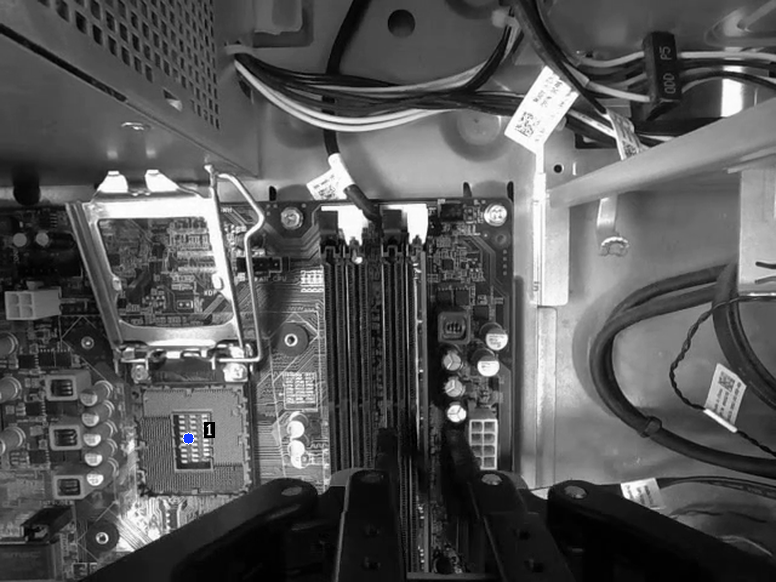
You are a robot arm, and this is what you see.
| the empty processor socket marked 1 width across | 0.040 m. |
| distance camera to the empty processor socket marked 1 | 0.177 m. |
